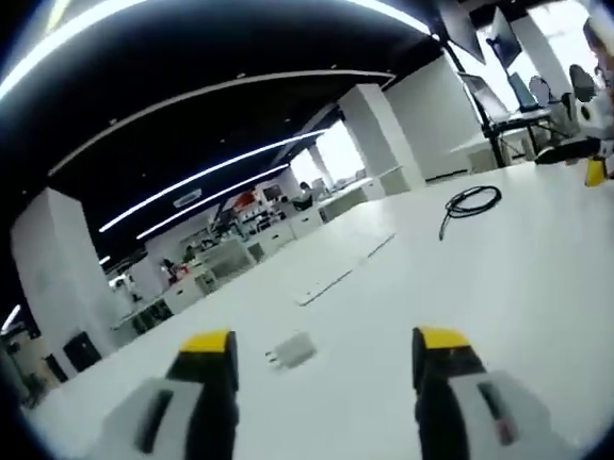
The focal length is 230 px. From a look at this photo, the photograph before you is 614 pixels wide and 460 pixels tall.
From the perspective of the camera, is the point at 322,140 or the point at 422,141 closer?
the point at 422,141

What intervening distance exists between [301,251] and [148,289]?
6.565 feet

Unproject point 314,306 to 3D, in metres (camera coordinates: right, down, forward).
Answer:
(0.013, 0.139, 0.394)

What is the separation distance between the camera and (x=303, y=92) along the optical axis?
363.9 cm

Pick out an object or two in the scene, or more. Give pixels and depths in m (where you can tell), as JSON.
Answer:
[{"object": "white table", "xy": [529, 293]}, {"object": "adapter", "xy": [293, 349], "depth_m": 0.260}]

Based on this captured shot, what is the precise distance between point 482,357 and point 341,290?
0.29 m

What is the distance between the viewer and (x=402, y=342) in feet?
0.68

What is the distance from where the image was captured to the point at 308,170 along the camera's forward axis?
563.5cm

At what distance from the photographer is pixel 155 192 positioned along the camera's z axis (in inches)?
162.17

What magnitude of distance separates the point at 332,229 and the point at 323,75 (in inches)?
140.72

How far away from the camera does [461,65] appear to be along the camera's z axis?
60.4 cm

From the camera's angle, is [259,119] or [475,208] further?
[259,119]

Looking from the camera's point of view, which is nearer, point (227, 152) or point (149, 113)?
point (149, 113)

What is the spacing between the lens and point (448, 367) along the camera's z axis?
6.0 cm

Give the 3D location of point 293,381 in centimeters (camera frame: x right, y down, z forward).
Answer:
(-1.9, 18.1, 22.4)

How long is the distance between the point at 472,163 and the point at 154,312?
12.951 ft

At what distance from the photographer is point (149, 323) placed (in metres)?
2.15

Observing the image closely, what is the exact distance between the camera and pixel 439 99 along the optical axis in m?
3.57
